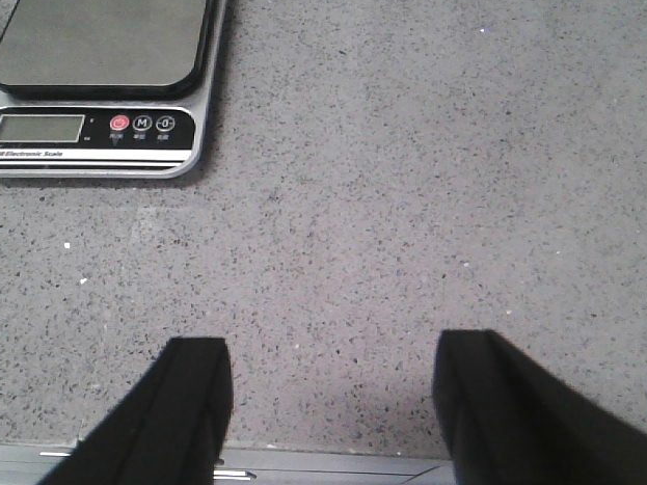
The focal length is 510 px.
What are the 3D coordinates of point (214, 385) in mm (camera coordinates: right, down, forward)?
(-20, 26, 95)

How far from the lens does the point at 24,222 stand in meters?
0.316

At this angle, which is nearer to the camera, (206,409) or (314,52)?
(206,409)

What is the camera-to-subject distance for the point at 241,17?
39.9 centimetres

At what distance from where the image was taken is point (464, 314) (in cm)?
28.4

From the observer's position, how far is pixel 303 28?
39.2 centimetres

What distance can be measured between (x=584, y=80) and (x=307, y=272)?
24.2 cm

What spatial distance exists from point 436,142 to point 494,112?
0.049 metres

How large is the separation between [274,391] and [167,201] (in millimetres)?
137

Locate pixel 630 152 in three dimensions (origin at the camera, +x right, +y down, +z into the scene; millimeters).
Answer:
(198, -58, 332)

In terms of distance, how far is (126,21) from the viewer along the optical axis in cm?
34.7

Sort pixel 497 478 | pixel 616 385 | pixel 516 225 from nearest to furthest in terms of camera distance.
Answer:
1. pixel 497 478
2. pixel 616 385
3. pixel 516 225

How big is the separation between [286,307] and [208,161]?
4.55 inches

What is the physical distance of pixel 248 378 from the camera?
270 mm

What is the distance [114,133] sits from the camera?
1.048 feet

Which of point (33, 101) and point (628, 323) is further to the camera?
point (33, 101)

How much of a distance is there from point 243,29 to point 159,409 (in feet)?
1.195

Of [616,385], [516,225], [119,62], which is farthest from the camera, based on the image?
[119,62]

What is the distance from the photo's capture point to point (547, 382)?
0.085 meters

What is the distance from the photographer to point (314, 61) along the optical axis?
1.233 ft

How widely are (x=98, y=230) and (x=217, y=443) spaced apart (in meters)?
0.249

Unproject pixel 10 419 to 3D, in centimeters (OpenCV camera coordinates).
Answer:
(-15.9, 9.0, 26.3)

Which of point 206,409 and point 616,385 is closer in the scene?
point 206,409
